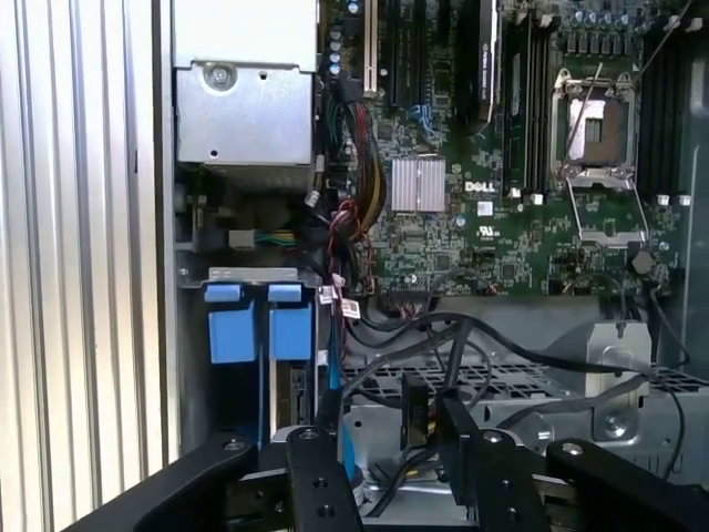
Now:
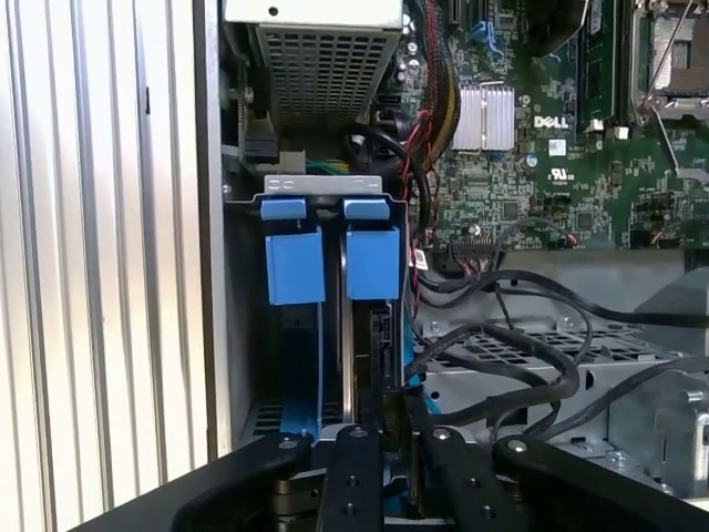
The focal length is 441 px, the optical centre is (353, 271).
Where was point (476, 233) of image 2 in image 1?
[413, 281]
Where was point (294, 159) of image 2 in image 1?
[242, 236]
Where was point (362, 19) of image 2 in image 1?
[281, 157]
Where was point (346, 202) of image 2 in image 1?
[270, 287]
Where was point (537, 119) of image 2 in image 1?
[468, 184]
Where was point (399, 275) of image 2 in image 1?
[311, 341]
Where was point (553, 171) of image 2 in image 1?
[481, 228]
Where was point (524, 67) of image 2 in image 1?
[457, 139]
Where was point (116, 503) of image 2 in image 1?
[103, 502]
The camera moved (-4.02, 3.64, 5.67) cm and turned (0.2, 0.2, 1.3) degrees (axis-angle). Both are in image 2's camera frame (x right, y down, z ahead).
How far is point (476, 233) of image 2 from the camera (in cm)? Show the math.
Match in image 1: (413, 281)
Lens distortion: small
With the camera's turn undone = (413, 281) rotated by (-0.2, -0.2, -1.3) degrees = (412, 281)
Parallax in x = 412 - 476 = -64 px
Pixels from centre = 412 - 353 = 59 px
Depth = (focal length · move right - pixels from centre · move ahead) / parallax = (441 · (-4.02) - 59 · 5.67) / (-64) = (-1772.82 - 334.53) / (-64) = -2107.35 / (-64) = 32.9 cm
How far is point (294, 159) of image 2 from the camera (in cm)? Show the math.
Match in image 1: (242, 236)
Lens distortion: small
With the camera's turn undone = (242, 236) rotated by (-0.2, -0.2, -1.3) degrees = (240, 240)
Parallax in y = 240 - 159 = 81 px
Pixels from centre = 240 - 271 = -31 px
Depth = (focal length · move down - pixels from centre · move ahead) / parallax = (441 · 3.64 - (-31) · 5.67) / 81 = (1605.24 - (-175.77)) / 81 = 1781.01 / 81 = 22.0 cm
